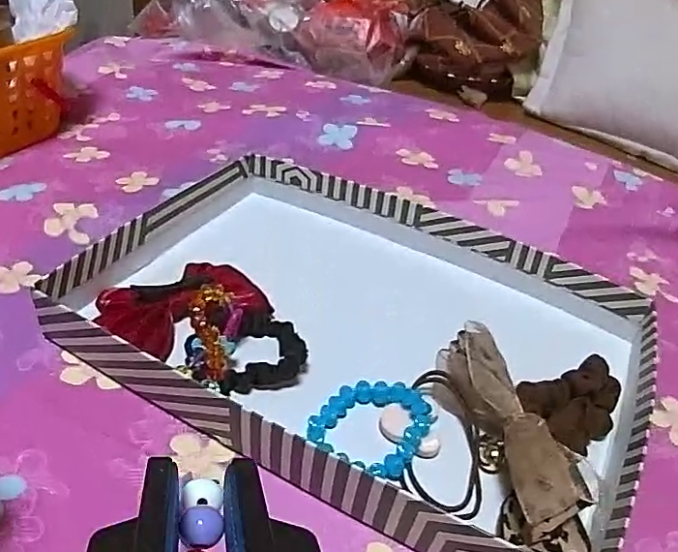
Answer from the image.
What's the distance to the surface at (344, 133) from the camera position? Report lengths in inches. 24.2 inches from the camera.
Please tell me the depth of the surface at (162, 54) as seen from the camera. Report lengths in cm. 81.8 centimeters.
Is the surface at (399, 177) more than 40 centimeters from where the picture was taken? yes
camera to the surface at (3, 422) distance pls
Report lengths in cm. Roughly 26.9 centimeters.
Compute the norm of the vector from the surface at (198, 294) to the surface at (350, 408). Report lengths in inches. My estimate is 4.4 inches.
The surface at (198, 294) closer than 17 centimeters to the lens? no
